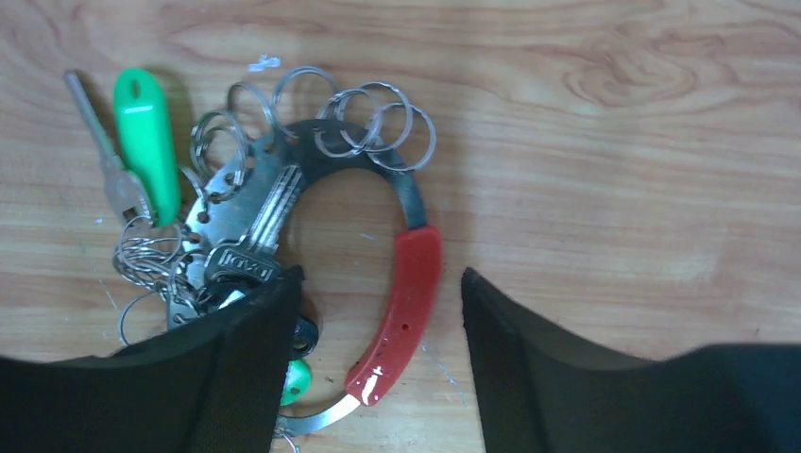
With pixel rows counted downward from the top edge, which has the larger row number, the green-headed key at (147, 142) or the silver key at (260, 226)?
the silver key
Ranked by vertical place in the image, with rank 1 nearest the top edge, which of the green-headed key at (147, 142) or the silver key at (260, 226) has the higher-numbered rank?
the silver key
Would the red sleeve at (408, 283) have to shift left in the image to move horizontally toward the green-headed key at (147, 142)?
yes
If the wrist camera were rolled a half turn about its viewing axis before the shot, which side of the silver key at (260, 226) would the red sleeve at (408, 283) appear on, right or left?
left
